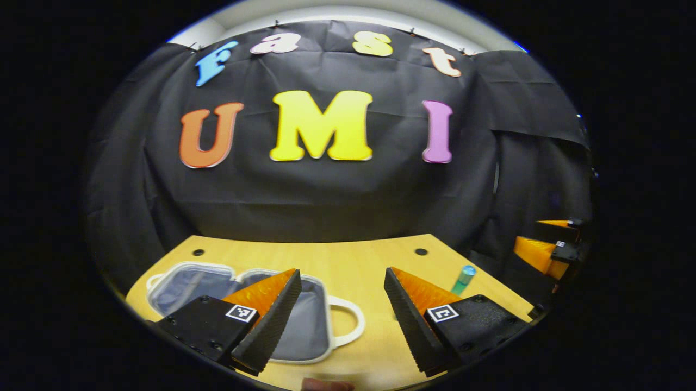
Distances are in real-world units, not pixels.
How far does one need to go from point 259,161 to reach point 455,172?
2.516 feet

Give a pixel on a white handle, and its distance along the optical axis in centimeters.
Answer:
(350, 320), 26.1 centimeters

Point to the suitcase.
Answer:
[179,282]

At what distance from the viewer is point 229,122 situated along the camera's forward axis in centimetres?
46.0

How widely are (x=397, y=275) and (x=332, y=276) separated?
14.07 inches

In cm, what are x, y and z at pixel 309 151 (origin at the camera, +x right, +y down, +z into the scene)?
(-12.0, -16.8, 52.3)

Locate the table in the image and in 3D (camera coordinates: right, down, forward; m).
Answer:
(337, 261), at (-0.030, 0.222, 0.492)

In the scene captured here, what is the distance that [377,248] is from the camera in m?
0.56

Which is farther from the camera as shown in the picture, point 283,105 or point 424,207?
point 424,207

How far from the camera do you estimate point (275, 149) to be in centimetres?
50.7

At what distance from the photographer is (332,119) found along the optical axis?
510 millimetres

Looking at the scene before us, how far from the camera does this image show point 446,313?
0.06 metres

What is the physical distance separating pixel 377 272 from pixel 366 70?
31.33 inches

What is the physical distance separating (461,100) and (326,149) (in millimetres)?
708

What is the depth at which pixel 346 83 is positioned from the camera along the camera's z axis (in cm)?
49.0

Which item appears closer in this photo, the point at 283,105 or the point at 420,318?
the point at 420,318

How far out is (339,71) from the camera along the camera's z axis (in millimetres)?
475

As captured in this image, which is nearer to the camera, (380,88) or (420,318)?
(420,318)

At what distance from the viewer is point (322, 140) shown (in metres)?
0.52

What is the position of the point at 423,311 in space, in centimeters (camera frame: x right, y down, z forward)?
(4.1, 7.0, 6.7)
